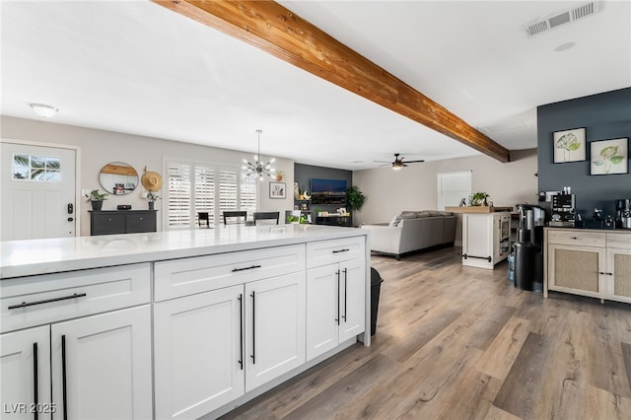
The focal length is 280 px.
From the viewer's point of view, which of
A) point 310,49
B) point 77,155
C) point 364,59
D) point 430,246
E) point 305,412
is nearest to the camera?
point 305,412

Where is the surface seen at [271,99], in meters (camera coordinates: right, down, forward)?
(-0.55, -1.39, 3.47)

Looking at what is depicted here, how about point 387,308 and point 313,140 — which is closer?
point 387,308

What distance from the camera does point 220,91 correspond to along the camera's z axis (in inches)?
127

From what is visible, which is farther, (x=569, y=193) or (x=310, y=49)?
(x=569, y=193)

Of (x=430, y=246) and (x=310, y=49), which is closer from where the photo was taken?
(x=310, y=49)

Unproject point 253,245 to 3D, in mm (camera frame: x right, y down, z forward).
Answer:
(-341, 194, 1531)

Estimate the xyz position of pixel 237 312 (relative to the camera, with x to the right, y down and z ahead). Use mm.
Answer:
(-417, 542, 1471)

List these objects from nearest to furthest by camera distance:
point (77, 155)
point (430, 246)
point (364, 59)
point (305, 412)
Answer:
1. point (305, 412)
2. point (364, 59)
3. point (77, 155)
4. point (430, 246)

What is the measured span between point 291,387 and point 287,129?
13.2 feet

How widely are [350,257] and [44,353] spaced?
1.67 meters

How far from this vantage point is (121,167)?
5.11 metres

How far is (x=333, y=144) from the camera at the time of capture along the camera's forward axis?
19.8ft

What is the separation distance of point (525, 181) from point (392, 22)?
6.64 meters

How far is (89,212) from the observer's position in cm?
472

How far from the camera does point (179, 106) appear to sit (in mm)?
3734

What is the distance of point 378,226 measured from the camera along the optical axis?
609 centimetres

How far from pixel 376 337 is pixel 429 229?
463 centimetres

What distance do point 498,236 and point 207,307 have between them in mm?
5322

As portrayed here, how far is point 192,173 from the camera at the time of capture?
19.8ft

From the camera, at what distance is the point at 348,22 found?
2.15 metres

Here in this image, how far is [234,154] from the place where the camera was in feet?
21.8

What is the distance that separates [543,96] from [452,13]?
2471 mm
